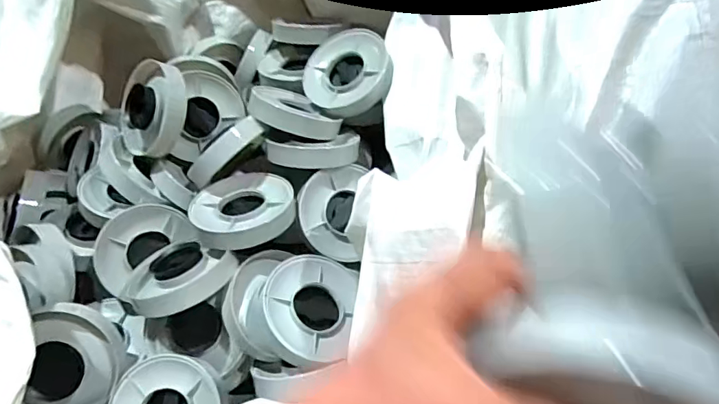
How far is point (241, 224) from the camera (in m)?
0.730
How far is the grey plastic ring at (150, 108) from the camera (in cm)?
81.1
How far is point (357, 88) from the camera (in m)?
0.822
